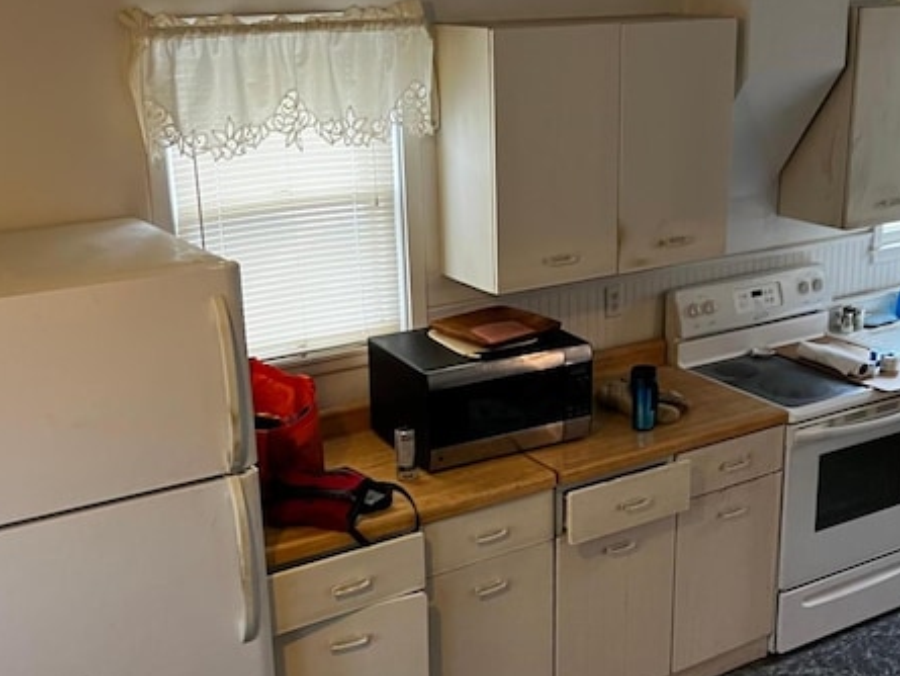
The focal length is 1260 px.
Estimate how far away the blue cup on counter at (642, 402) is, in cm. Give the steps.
Endpoints: (644, 364), (644, 432)
Physical size ≈ 19.9 cm
Size in the image = 432 - 364 = 68 px
Distance from the camera = focal length * physical size / size in the image = 1260 * 19.9 / 68 = 368.7 cm
